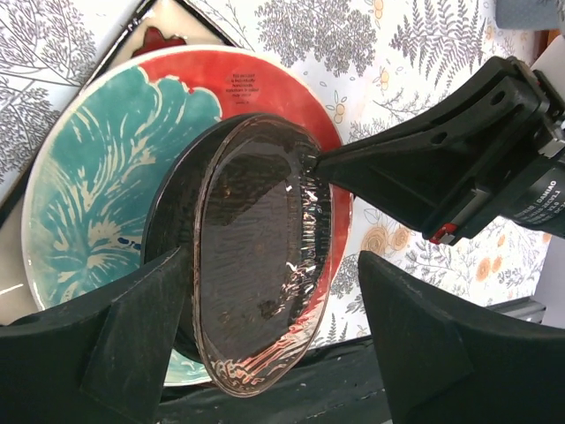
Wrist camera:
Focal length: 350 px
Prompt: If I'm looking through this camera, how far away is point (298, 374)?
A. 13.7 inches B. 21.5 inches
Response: A

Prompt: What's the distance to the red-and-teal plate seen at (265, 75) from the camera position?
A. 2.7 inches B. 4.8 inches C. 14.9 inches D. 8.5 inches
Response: D

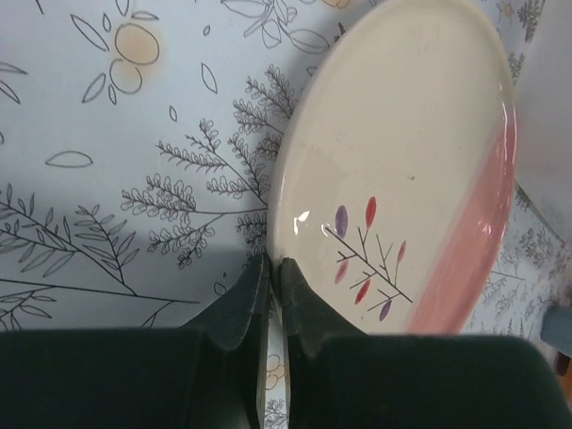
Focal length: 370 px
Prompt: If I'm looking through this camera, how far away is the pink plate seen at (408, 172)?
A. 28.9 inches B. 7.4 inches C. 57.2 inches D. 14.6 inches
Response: B

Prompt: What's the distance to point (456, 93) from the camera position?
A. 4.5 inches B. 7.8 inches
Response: B

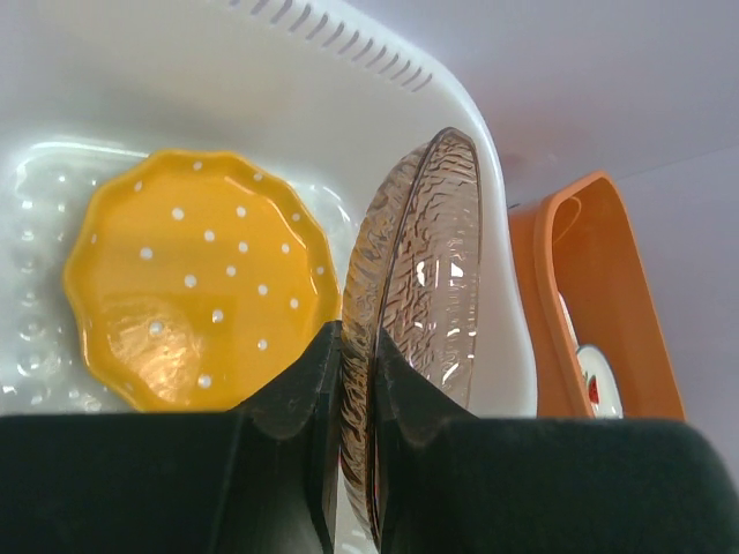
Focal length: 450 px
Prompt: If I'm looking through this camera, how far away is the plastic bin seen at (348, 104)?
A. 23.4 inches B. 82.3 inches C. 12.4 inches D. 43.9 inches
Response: C

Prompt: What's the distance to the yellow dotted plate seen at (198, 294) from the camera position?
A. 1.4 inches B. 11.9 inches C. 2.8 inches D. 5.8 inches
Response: B

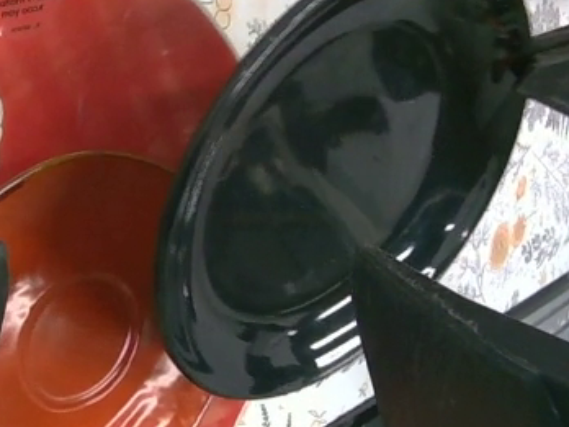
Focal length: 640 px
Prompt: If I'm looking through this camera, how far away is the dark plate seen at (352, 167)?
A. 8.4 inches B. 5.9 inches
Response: A

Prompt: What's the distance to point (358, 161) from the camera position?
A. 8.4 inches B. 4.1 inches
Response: A

